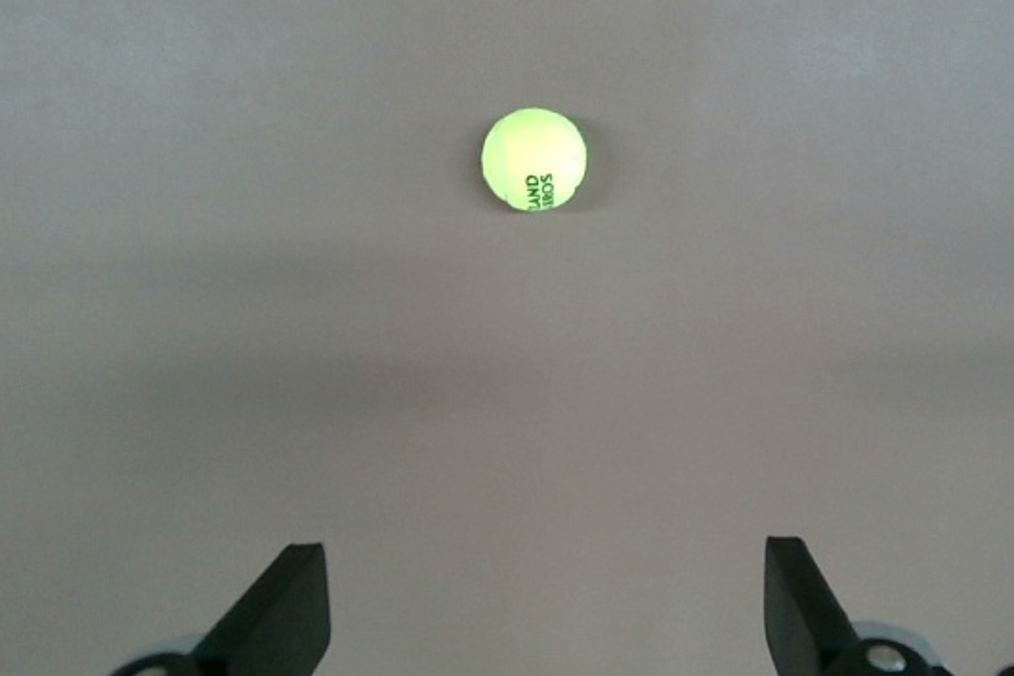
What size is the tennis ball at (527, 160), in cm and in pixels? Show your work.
Physical span: about 6.7 cm
Edge pixels: (482, 160), (585, 160)
Span in the image = 585 - 482 = 103 px
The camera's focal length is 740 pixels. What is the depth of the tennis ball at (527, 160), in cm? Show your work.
Depth = focal length * physical span / span in the image = 740 * 6.7 / 103 = 48.1 cm
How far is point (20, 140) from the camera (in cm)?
50.9
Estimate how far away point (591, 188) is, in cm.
53.2
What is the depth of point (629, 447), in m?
0.57
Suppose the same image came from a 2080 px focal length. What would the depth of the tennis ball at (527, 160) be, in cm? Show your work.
Depth = focal length * physical span / span in the image = 2080 * 6.7 / 103 = 135.3 cm
